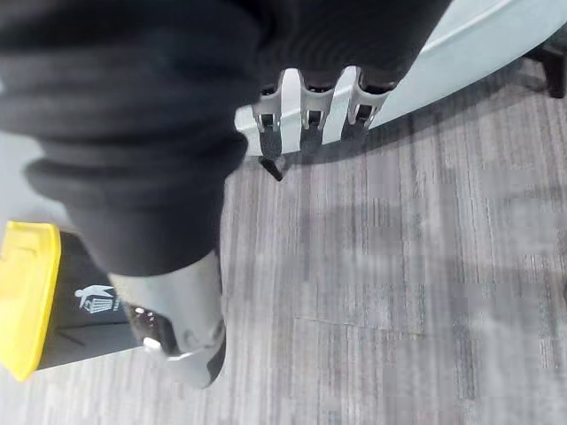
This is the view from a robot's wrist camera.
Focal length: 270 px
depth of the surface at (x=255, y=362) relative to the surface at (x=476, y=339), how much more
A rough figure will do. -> Approx. 247 millimeters.
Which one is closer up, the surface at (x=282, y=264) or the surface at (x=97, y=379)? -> The surface at (x=282, y=264).
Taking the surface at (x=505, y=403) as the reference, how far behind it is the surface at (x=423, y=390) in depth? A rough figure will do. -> Approx. 68 millimeters.
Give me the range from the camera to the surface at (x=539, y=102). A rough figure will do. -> Approx. 496 millimeters.
